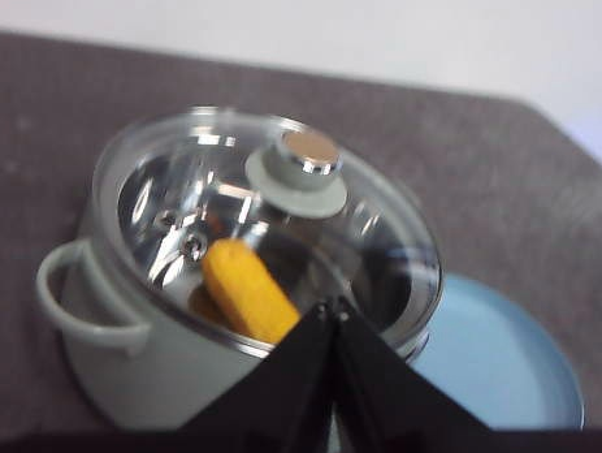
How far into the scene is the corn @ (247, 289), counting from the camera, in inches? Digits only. 16.1
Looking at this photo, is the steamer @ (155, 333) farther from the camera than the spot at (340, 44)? No
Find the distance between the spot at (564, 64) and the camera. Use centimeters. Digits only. 117.2
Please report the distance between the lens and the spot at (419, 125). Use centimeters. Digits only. 90.8
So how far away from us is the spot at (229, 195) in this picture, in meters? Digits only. 0.472
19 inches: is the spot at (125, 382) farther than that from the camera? No
